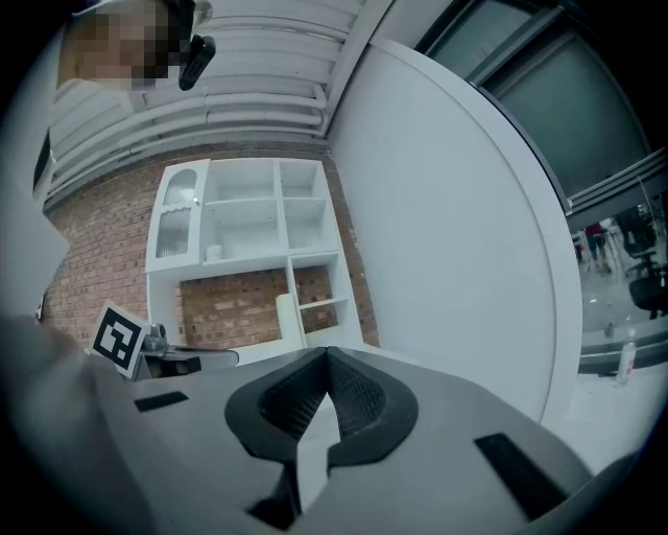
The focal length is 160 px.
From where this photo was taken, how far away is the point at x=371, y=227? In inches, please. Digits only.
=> 41.0
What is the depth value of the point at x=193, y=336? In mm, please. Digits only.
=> 703
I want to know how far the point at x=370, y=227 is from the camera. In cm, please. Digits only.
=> 105.5
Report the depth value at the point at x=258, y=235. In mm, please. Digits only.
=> 901
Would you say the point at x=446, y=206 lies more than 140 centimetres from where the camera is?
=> No
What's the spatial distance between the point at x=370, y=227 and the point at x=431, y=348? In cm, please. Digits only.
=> 82.9
